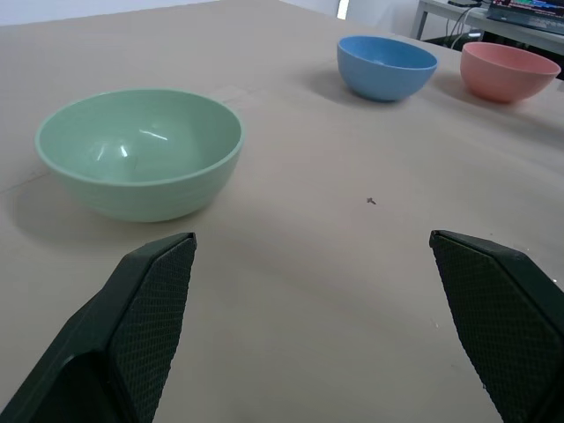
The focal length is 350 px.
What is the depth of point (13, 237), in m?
0.221
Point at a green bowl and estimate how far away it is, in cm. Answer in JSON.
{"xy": [140, 149], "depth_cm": 29.5}
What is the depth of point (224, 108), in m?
0.270
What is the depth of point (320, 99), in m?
0.445
